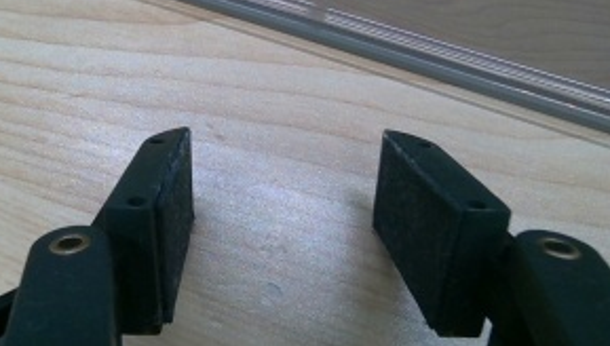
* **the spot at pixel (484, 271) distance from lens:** 8 centimeters
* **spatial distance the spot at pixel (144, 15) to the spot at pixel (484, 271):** 12 centimeters
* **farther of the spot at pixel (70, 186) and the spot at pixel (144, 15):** the spot at pixel (144, 15)
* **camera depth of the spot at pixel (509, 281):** 7 centimeters
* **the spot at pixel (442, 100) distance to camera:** 13 centimeters
